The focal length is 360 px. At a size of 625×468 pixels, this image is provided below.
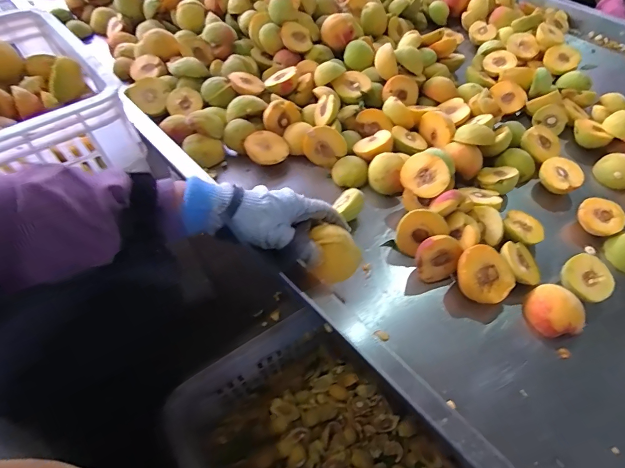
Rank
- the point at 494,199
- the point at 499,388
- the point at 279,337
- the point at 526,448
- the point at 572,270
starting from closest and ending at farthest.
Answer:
the point at 526,448 < the point at 499,388 < the point at 572,270 < the point at 494,199 < the point at 279,337

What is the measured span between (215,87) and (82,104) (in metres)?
0.272

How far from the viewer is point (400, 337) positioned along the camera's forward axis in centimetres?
44.6

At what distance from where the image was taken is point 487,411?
1.231 ft

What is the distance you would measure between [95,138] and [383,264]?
1.363 feet

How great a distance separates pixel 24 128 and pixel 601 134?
2.789ft

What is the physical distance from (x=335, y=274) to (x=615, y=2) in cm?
125.1

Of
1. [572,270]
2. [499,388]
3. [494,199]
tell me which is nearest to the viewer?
[499,388]

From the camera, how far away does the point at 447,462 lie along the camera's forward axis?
60.1 cm

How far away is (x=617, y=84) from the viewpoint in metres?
0.773

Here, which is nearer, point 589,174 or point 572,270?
point 572,270

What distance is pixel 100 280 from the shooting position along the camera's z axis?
0.379 metres

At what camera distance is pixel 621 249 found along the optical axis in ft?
1.561

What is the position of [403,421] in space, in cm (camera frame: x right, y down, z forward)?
(16.4, 33.2, 63.3)

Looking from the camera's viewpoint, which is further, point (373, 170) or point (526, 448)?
point (373, 170)

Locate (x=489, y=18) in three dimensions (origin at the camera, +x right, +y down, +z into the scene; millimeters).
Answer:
(447, -543, 878)

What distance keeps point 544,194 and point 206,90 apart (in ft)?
2.038

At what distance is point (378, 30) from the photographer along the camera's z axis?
2.750 feet

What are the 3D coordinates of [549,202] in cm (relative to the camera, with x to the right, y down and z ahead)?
(38.7, -5.2, 55.9)

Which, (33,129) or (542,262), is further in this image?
(542,262)

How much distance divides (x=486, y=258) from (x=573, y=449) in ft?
0.710

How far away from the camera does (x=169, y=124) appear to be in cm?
64.3

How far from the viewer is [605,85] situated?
0.780 m
